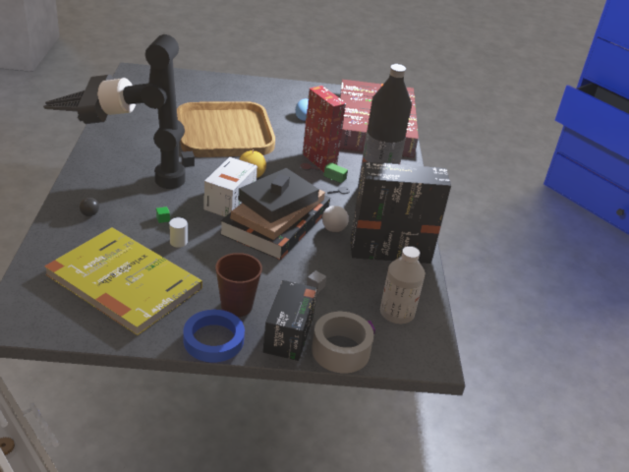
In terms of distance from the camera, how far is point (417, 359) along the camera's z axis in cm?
132.0

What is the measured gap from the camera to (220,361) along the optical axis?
4.156 feet

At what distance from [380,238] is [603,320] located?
125.6 centimetres

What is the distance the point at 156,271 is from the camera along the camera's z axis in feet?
4.60

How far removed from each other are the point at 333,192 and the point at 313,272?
0.33 m

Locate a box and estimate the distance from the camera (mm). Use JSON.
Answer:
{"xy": [398, 210], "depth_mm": 1460}

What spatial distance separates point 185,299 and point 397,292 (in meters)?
0.39

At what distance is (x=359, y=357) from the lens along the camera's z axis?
4.141 ft

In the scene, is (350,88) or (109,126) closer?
(109,126)

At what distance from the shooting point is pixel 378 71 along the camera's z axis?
12.437 ft

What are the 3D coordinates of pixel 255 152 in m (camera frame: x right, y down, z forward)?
(-0.137, -0.191, 1.708)

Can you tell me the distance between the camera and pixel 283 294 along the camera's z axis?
131.0cm

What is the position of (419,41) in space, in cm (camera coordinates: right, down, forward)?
(58.8, -109.0, 416.2)

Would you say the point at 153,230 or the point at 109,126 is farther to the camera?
the point at 109,126

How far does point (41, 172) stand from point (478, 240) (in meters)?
1.63

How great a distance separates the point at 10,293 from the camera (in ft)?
4.42

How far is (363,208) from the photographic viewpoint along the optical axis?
145.6 centimetres
